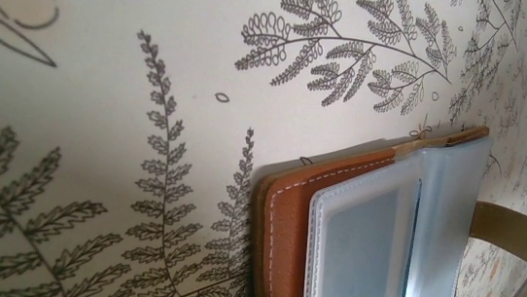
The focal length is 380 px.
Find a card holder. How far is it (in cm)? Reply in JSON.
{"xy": [283, 239], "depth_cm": 8.7}
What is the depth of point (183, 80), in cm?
6.3
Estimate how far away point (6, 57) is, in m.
0.045
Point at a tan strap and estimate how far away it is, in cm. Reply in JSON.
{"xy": [511, 236], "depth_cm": 18.8}
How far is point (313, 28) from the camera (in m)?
0.083
